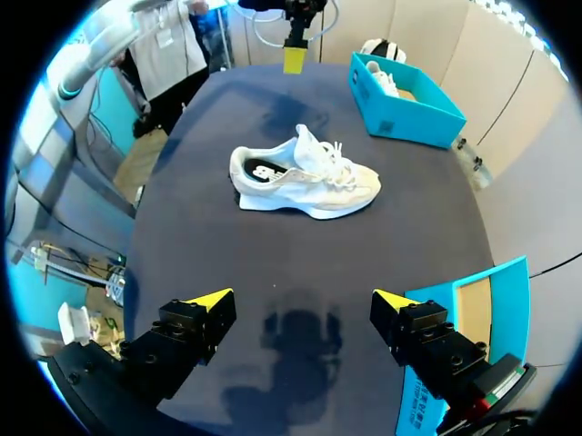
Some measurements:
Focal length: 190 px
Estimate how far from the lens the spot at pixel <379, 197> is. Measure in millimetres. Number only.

394

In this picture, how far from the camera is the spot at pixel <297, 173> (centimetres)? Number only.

28.5

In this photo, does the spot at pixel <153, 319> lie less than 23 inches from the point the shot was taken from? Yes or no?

Yes

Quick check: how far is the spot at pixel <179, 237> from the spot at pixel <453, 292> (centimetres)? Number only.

50.0

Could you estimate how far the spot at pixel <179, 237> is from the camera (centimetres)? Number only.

35.3

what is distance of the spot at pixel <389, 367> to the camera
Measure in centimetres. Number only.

25.9

